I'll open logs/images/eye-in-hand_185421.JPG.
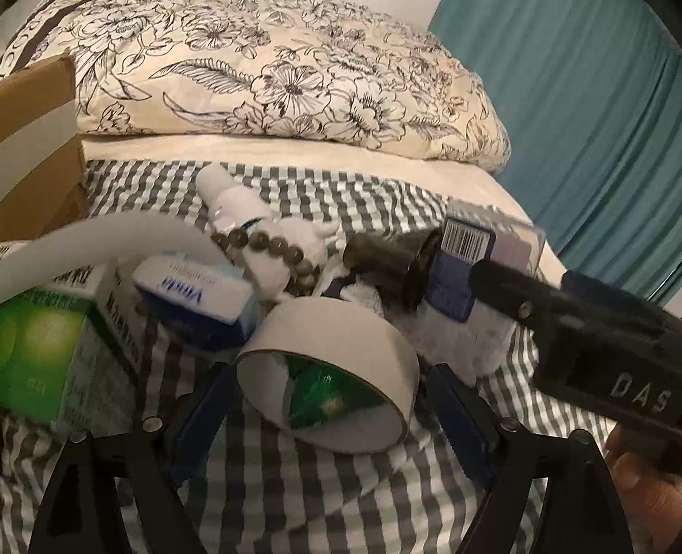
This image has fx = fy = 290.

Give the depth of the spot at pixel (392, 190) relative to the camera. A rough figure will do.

339 mm.

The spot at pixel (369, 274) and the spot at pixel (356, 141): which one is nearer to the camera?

The spot at pixel (369, 274).

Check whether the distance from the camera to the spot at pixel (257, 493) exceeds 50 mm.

Yes.

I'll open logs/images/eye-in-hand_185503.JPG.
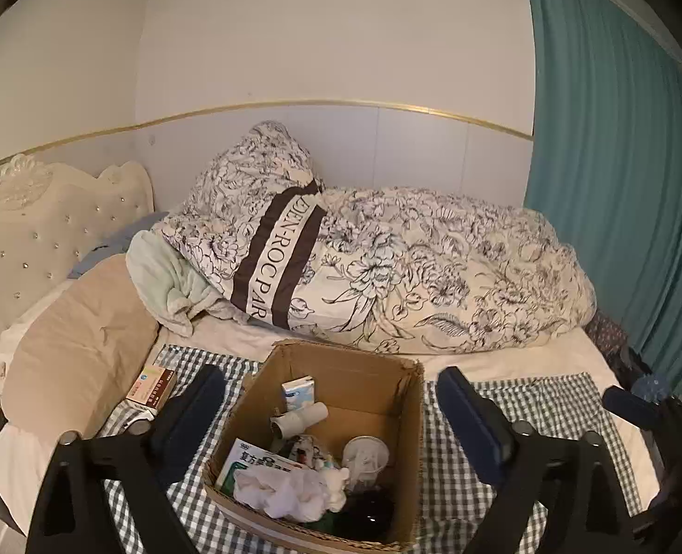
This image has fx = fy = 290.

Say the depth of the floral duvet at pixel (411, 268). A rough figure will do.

625 mm.

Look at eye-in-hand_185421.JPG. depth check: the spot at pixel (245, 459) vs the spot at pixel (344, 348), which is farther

The spot at pixel (245, 459).

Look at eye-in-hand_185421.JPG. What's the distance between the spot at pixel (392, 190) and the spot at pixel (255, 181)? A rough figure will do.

162 mm.

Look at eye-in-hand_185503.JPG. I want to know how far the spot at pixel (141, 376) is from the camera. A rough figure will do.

453 mm.

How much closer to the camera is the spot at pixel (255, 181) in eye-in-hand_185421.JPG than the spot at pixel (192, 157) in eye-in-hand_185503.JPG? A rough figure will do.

952 mm.

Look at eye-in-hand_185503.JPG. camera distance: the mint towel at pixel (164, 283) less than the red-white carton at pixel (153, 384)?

No.

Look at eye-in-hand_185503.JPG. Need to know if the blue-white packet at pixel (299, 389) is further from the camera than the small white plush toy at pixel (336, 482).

Yes.

